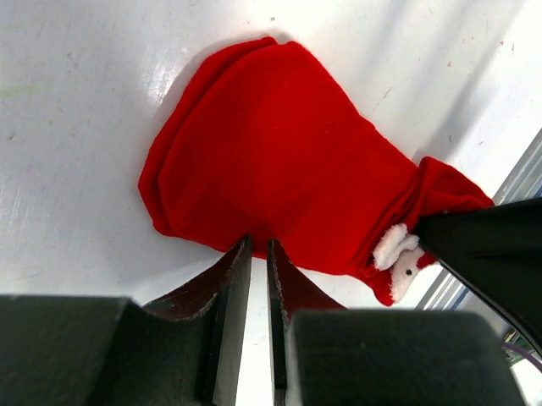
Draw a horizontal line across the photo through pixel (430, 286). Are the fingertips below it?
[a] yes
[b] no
[b]
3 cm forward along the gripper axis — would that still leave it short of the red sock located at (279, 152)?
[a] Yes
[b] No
[b]
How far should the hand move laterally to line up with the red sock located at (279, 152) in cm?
right 1.0 cm
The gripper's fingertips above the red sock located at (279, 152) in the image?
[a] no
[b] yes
[a]
